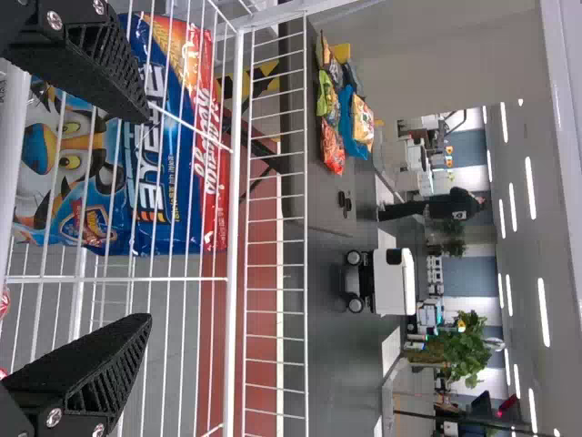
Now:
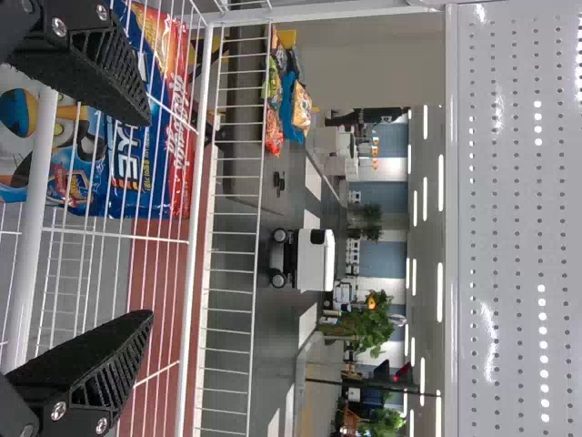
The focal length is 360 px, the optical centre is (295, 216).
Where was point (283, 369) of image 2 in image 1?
[367, 399]
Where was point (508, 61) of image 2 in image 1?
out of view
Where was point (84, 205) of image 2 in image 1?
[105, 243]
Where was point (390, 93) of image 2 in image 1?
[461, 94]
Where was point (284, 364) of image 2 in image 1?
[368, 394]
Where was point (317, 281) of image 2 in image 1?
[398, 304]
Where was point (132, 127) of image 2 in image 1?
[153, 151]
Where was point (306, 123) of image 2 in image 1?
[369, 137]
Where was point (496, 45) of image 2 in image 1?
out of view
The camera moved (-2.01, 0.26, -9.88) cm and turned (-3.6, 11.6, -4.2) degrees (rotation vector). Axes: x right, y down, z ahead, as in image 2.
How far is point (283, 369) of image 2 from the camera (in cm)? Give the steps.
Match in image 1: (367, 399)
Lens distortion: small
Without the rotation = (367, 399) rotated by (3.6, -11.6, 4.2) degrees = (280, 371)
Disparity in x = 280 - 283 = -3 px, too small to triangulate
Depth by eye: about 480.7 cm
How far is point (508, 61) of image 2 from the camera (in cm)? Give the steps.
Match in image 1: out of view, so can't triangulate
Depth by eye: about 44.3 cm
